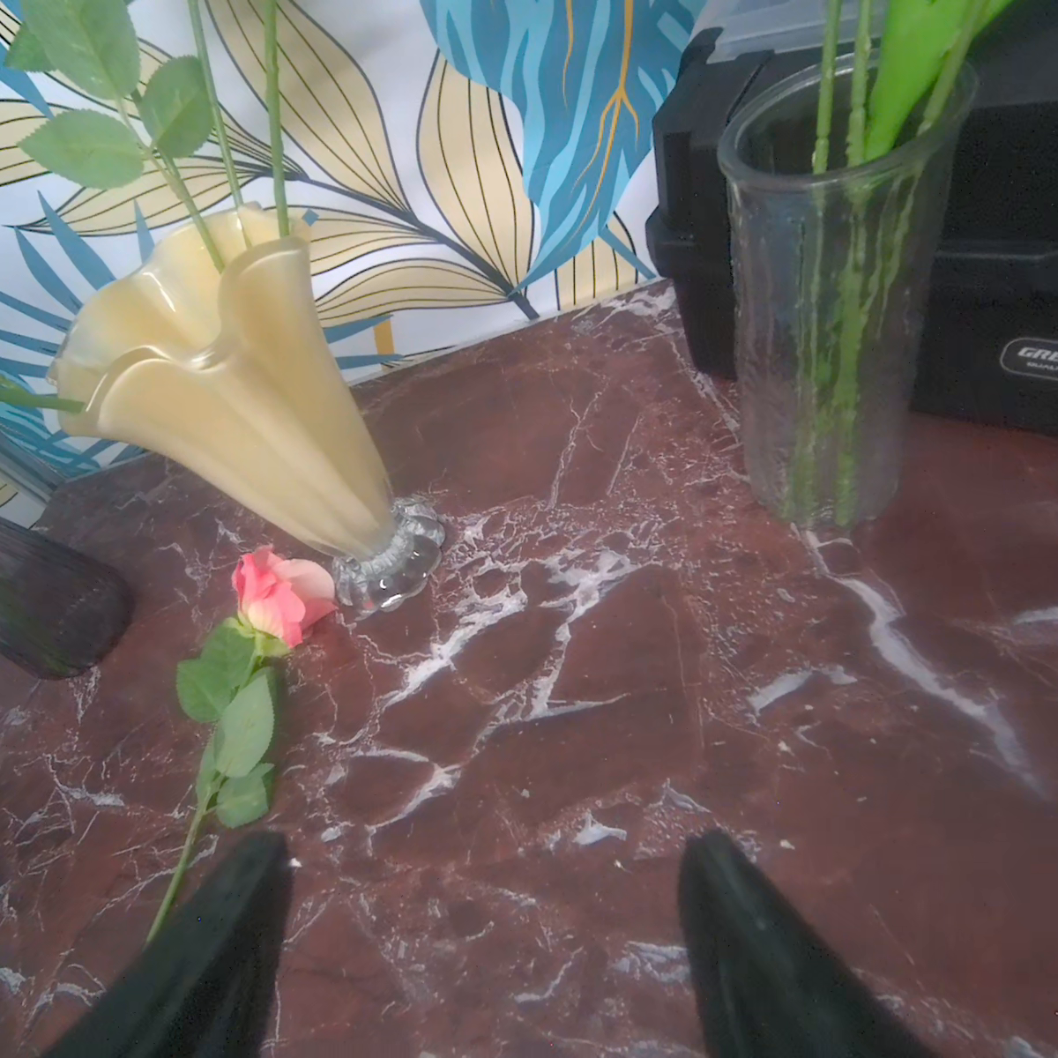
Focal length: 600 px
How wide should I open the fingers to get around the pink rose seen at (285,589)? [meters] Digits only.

0.068

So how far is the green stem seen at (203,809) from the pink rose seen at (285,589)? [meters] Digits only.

0.141

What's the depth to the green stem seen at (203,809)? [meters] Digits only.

0.386

